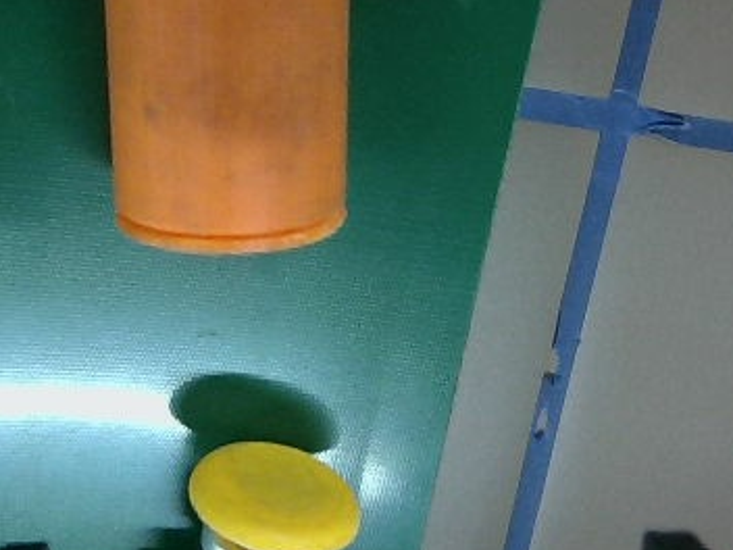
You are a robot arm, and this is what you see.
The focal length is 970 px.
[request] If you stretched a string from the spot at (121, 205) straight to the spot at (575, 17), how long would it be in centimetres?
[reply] 17.6
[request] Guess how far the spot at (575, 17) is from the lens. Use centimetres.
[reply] 30.2
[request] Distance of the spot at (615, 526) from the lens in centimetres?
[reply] 37.0
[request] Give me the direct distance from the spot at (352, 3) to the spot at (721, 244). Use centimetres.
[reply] 19.2
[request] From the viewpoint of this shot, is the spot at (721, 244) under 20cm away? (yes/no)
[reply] No
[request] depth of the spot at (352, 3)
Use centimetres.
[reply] 20.6
